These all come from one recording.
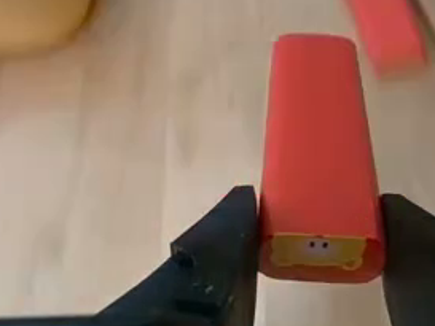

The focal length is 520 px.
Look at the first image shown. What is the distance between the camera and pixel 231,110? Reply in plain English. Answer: It's about 247 mm away.
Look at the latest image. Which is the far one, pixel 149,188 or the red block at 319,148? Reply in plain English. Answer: Farther: pixel 149,188
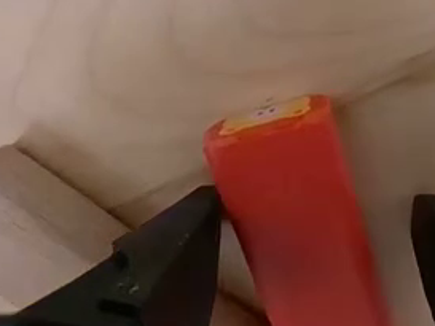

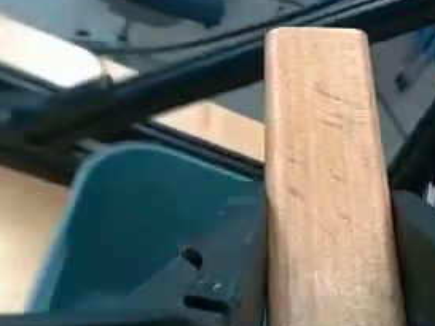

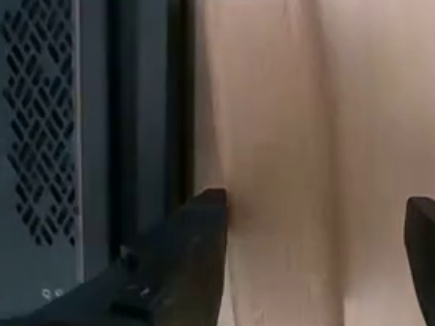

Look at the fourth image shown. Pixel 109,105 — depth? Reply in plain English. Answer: Maybe 113 mm.
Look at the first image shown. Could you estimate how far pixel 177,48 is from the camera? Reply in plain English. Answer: 265 mm or so.
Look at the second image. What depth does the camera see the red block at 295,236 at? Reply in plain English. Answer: Around 97 mm.
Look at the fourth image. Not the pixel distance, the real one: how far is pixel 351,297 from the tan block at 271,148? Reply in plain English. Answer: Estimated: 43 mm.
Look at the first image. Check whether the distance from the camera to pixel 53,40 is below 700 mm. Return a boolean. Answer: True
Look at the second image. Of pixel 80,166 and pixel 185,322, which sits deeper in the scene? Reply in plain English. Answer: My answer is pixel 80,166.
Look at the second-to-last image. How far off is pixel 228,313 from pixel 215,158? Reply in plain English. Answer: Roughly 296 mm in a straight line.
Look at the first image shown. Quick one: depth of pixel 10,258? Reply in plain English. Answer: Around 258 mm.
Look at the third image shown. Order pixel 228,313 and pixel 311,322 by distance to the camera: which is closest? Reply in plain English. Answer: Pretty sure it's pixel 228,313.
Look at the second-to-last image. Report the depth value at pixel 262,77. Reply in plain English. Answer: It's about 270 mm away.
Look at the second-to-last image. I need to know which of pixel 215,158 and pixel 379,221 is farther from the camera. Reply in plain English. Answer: Farther: pixel 215,158
